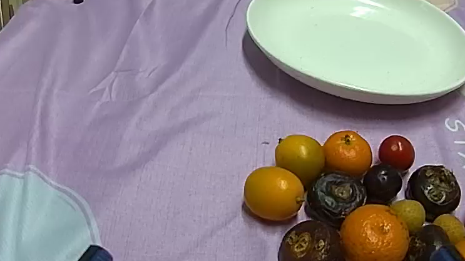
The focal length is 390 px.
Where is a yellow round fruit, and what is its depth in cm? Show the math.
Pixel: (275, 193)
Edges: (243, 193), (303, 193)
Span in pixels = 303 - 243 = 60 px
Actual span ~ 3.9 cm
Depth = focal length * actual span / span in pixels = 390 * 3.9 / 60 = 25.4 cm
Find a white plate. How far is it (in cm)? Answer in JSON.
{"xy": [365, 41], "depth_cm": 42.0}
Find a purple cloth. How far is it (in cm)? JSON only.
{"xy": [118, 120], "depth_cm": 32.0}
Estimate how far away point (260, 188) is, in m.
0.244
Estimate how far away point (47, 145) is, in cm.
29.4
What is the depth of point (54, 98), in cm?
33.9
